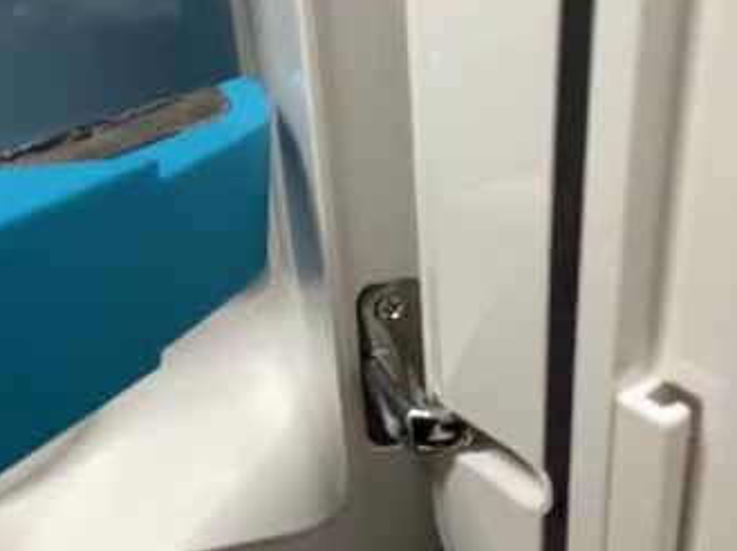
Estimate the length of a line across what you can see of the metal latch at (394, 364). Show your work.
Actual size ≈ 2.9 cm
Opposite edges: (363, 292), (434, 453)
Size in the image = √((434 − 363)² + (453 − 292)²) = 176 px
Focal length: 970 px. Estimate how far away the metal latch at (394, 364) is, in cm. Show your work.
Distance from the camera = focal length × actual size / size in the image = 970 × 2.9 / 176 = 16.0 cm
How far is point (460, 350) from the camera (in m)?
0.148
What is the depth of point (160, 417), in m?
0.218
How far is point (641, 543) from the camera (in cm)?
12.8
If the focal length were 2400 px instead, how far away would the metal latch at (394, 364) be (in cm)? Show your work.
Distance from the camera = focal length × actual size / size in the image = 2400 × 2.9 / 176 = 39.5 cm
